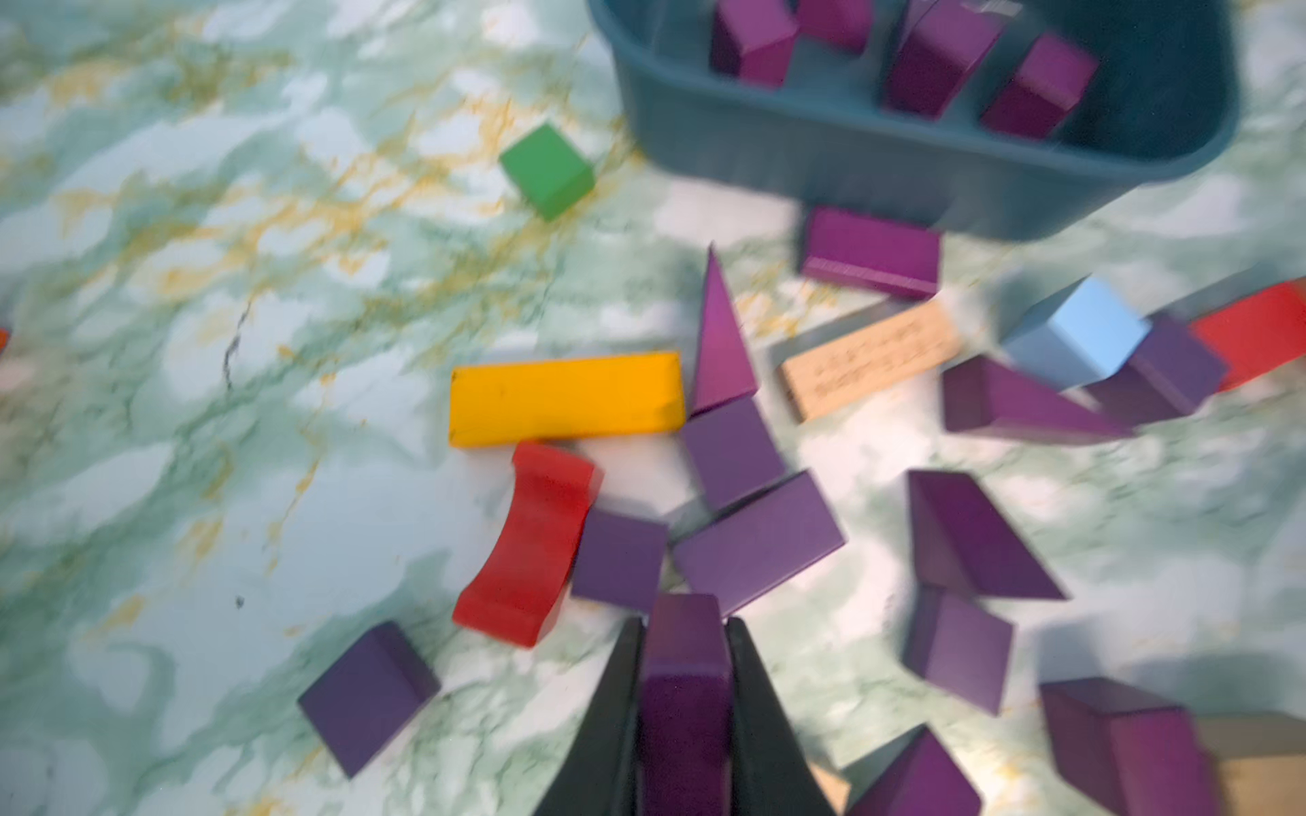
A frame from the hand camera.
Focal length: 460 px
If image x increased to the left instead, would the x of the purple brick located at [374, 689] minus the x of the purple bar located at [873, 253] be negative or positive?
Positive

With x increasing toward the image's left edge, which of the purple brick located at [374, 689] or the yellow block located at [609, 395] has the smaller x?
The yellow block

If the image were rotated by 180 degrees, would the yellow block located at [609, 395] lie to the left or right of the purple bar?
Right

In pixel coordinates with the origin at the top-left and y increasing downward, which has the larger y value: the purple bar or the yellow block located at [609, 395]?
The yellow block

